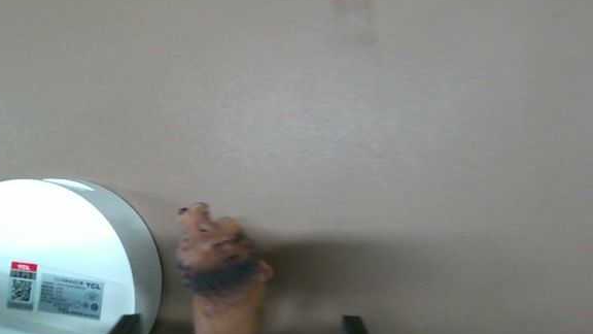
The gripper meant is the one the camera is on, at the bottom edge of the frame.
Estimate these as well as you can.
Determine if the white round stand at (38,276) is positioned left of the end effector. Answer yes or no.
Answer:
yes
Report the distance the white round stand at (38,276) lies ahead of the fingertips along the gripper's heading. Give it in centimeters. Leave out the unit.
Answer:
4.4
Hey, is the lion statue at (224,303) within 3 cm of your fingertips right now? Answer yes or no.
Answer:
yes
